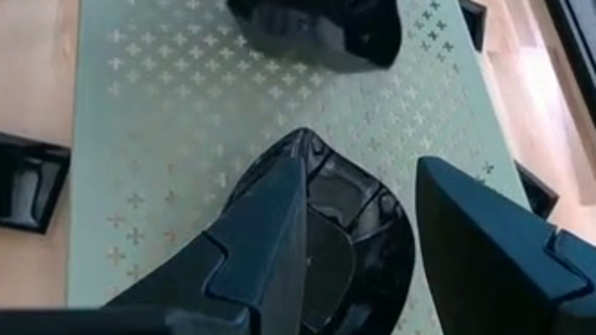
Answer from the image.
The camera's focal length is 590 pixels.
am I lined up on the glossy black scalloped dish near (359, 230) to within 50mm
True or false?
false
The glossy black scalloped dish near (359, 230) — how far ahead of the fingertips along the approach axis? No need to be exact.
12cm
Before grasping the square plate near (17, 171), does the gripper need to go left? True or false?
true
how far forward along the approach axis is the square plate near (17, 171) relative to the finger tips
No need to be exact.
25cm
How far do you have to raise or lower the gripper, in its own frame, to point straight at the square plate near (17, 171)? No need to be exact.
down: 13cm
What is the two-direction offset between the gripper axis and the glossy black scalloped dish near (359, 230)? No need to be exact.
right: 1cm, down: 9cm
